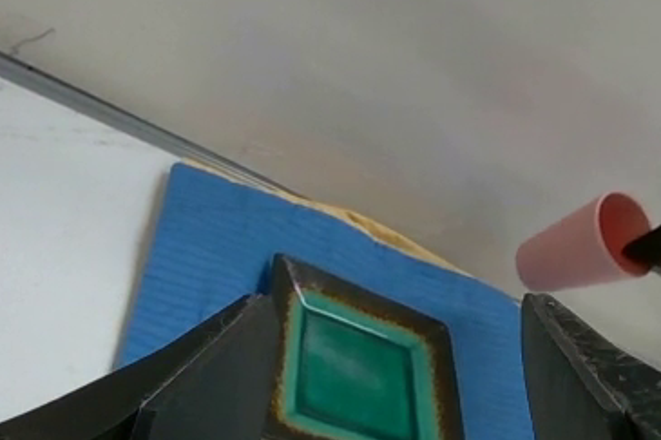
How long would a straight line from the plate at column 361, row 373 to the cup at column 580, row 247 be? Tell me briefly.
Straight-line distance, the plate at column 361, row 373 to the cup at column 580, row 247: 23.7 cm.
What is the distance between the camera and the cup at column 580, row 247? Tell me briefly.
The cup at column 580, row 247 lies at roughly 67.1 cm from the camera.
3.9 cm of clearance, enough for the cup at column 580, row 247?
No
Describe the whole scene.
A square plate with a green center and a dark, brown-edged rim rests on a blue cloth, which lies on a white surface. A pink cup is at the right with a dark object reaching into its opening, and a plain pale surface fills the upper part of the view. Two dark gripper fingers extend in from the lower corners.
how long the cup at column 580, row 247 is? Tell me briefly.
The actual length of the cup at column 580, row 247 is close to 13.8 cm.
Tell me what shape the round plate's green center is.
The plate is square, and so is its green center.
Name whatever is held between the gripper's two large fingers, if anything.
Nothing appears to be held.
